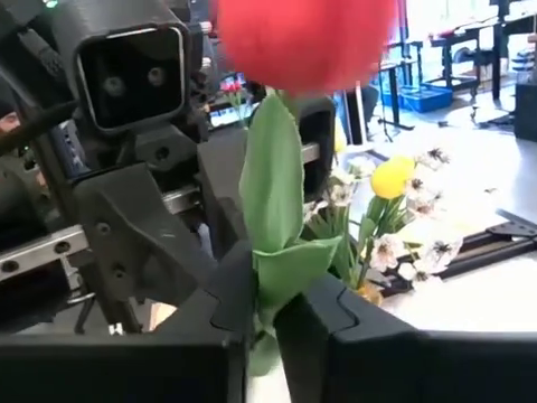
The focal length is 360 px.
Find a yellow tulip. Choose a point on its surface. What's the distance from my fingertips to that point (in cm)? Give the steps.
Where the fingertips would meet: pixel (268, 259), depth ≈ 10.9 cm
Yellow tulip: pixel (393, 172), depth ≈ 38.4 cm
Ahead = object depth - fingertip depth = 38.4 - 10.9 = 27.5 cm
Right of the fingertips ≈ 15.9 cm
Down from the fingertips ≈ -4.5 cm
Total distance = √(ahead² + right² + down²) = √(27.5² + 15.9² + (-4.5)²) = 32.1 cm
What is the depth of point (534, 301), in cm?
53.6
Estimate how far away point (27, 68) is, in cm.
17.4
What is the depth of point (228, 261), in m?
0.089
